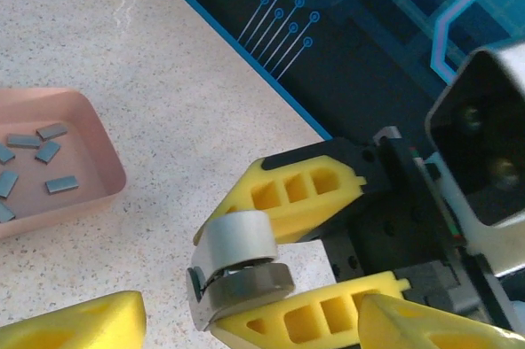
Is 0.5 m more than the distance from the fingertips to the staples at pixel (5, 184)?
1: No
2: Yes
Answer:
2: Yes
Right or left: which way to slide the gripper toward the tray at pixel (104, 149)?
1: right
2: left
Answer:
2: left
